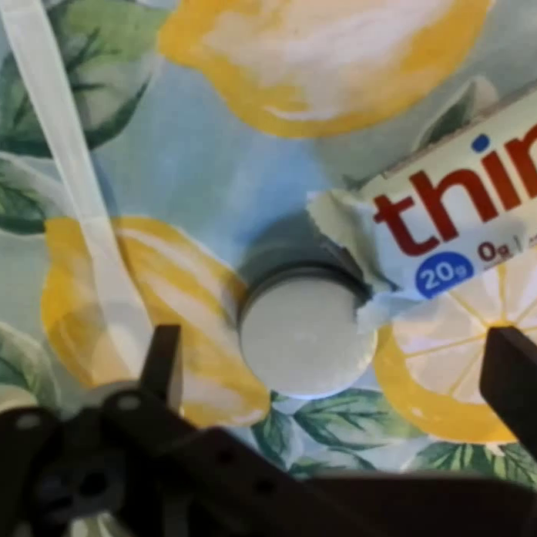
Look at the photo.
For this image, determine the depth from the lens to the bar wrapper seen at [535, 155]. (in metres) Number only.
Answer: 0.137
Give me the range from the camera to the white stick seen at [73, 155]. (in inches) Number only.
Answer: 6.6
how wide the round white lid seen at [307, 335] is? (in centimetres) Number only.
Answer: 3.7
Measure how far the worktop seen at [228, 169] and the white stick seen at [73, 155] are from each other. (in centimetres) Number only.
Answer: 4.6
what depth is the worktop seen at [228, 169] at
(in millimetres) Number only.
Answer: 165
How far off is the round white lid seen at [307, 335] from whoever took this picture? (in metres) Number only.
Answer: 0.176
